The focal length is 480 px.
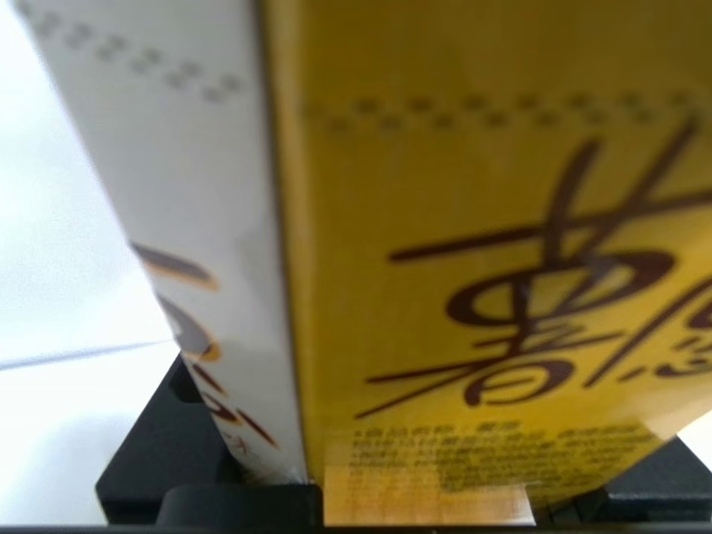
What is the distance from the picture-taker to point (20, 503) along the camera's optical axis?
38.5 cm

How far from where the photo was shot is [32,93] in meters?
0.29

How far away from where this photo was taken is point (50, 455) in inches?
16.24

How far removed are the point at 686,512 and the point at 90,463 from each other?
45.8cm

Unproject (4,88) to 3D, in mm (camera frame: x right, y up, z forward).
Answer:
(-218, 110, 283)

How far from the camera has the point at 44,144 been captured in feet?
1.03

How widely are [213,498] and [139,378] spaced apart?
0.45 m

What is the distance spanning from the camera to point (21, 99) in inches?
11.41

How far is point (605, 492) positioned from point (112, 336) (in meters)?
0.49

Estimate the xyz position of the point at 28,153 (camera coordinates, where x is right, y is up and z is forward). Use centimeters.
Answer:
(-22.6, 7.9, 31.7)

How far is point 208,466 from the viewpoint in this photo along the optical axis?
0.255 ft

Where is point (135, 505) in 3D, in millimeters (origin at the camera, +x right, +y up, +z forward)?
(-35, -38, 73)

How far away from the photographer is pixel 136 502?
73 mm

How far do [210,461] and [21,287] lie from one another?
1.387 feet

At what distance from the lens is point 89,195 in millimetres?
355

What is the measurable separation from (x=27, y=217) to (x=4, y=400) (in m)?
0.21

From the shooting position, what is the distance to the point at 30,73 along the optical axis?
0.28m
